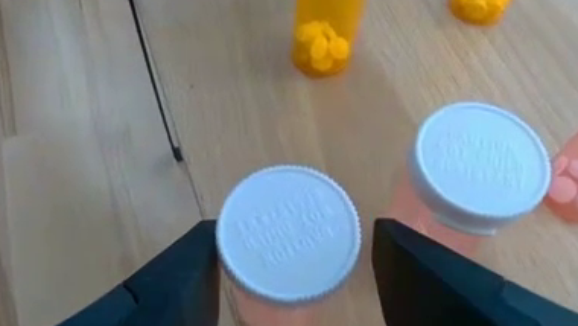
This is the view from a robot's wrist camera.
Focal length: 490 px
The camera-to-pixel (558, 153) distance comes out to 163 millimetres.
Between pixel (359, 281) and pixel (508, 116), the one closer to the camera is pixel (508, 116).
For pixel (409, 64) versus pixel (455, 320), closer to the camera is pixel (455, 320).
